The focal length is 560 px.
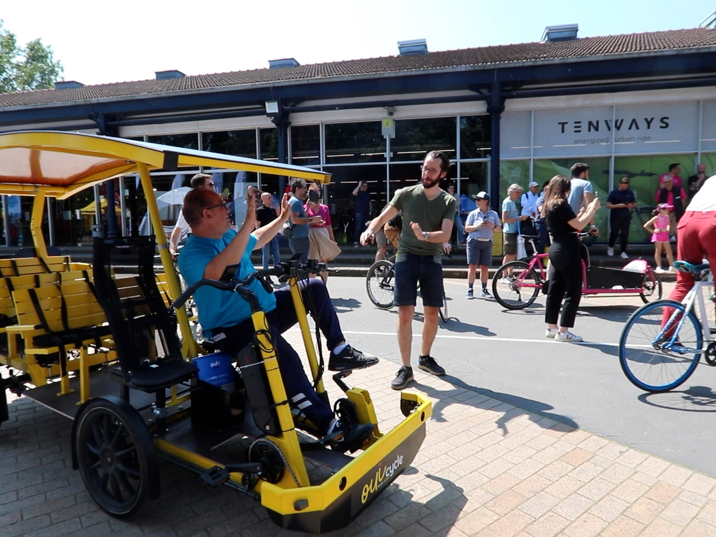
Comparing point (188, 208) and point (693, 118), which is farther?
point (693, 118)

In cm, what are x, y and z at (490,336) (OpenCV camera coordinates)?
(157, 81, 669)

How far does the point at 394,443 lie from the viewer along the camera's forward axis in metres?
2.84

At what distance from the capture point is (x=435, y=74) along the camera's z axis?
14049 mm

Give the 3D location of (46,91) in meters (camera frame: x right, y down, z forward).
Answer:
(-13.10, -7.47, 23.57)

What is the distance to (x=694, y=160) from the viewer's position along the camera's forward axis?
1389 centimetres

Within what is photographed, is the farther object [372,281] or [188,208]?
[372,281]

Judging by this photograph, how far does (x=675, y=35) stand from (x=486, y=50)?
5431 mm

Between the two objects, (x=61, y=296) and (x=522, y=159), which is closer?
(x=61, y=296)

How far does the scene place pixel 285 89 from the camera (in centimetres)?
1522

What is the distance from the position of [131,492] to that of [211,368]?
2.43 ft

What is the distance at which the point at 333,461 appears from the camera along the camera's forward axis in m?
2.93

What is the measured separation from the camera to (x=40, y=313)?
12.7ft

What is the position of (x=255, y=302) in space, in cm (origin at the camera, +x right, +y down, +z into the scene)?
(-49, 16, 270)

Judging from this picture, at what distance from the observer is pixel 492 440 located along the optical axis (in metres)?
3.76

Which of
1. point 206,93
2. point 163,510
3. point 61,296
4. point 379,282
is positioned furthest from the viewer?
point 206,93

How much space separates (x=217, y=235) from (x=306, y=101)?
13258mm

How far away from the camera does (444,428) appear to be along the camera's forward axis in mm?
3960

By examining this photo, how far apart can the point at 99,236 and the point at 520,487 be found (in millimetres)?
2817

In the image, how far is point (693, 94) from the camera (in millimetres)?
13518

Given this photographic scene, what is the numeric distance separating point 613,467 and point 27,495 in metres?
3.43

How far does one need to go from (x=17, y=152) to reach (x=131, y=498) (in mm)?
2304

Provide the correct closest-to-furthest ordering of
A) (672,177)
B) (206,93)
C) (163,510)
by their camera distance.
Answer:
(163,510)
(672,177)
(206,93)
